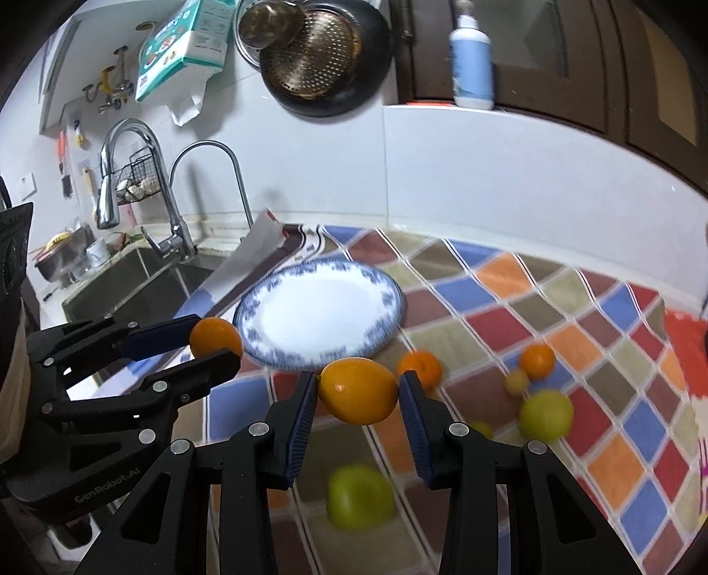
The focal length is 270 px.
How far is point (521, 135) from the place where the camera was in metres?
0.27

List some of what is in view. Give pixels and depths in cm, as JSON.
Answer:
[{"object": "sink", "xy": [133, 283], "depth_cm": 53.6}, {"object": "big green apple", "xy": [359, 496], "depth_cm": 13.7}, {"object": "curved tap", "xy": [239, 175], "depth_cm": 38.4}]

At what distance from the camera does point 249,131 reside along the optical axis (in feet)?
1.39

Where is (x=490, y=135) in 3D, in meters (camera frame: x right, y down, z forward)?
(0.183, -0.233, 0.291)

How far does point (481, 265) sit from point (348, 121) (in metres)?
0.30

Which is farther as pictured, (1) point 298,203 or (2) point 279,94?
(1) point 298,203

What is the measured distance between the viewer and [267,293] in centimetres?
37.7

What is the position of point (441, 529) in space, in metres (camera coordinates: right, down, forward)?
(0.061, 0.165, 0.142)

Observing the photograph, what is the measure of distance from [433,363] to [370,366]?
0.434ft

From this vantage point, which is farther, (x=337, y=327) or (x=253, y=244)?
(x=253, y=244)

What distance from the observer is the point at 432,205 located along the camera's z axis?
0.39m

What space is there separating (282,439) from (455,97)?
44.0 centimetres

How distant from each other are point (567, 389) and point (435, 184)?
33.1 centimetres

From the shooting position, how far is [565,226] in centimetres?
31.4

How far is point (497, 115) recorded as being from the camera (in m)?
0.27

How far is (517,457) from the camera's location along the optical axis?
0.06 m

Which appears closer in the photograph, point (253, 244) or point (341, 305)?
point (341, 305)

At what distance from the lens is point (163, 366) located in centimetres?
28.6
